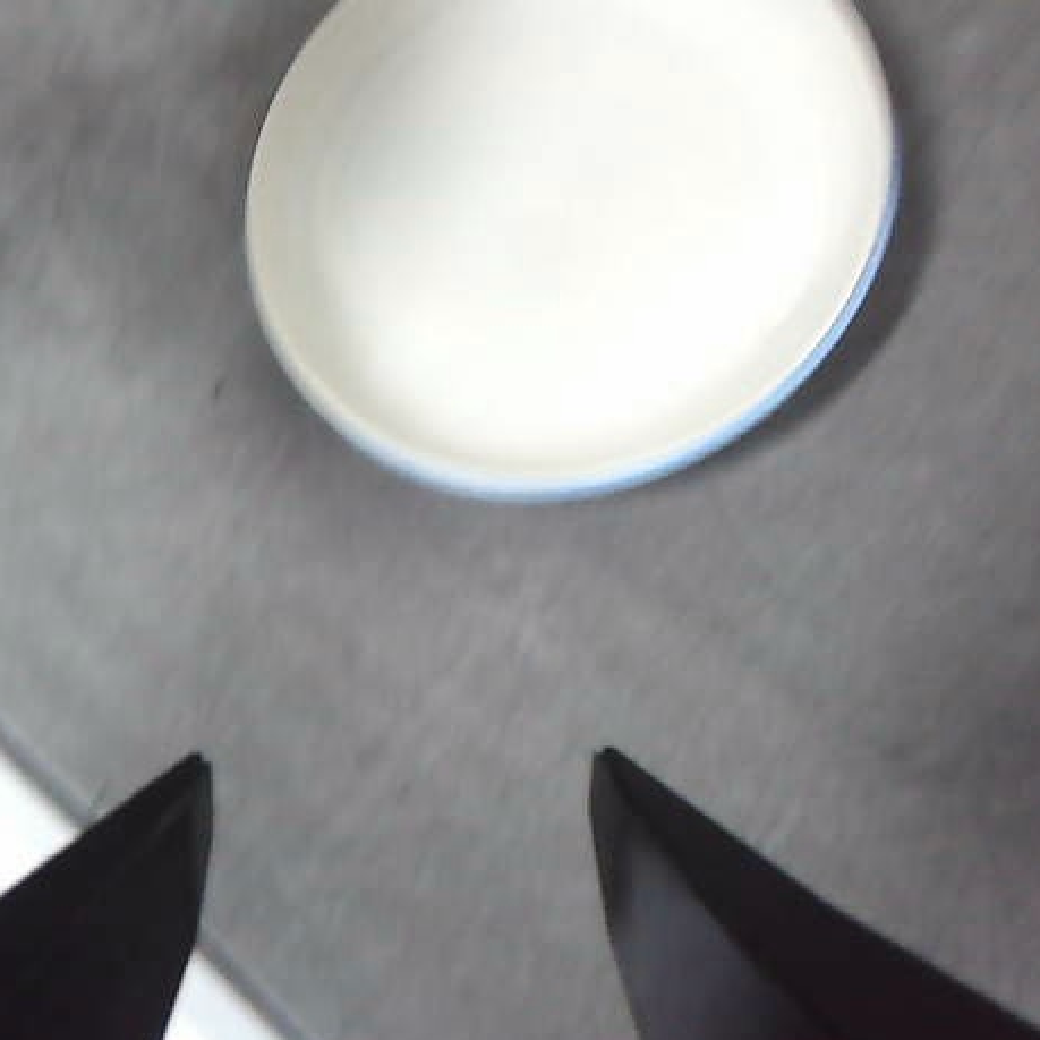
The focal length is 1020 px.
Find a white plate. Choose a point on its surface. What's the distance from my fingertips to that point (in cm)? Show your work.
Where the fingertips would meet: at (404, 785), depth ~ 12.3 cm
White plate: at (572, 227), depth ~ 34.4 cm
Ahead = object depth - fingertip depth = 34.4 - 12.3 = 22.1 cm
Right of the fingertips ~ 5.8 cm
Down from the fingertips ~ -13.5 cm
Straight-line distance = sqrt(ahead**2 + right**2 + down**2) = sqrt(22.1**2 + 5.8**2 + (-13.5)**2) = 26.5 cm
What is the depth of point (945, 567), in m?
0.285
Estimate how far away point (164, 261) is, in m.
0.408
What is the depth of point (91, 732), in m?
0.369
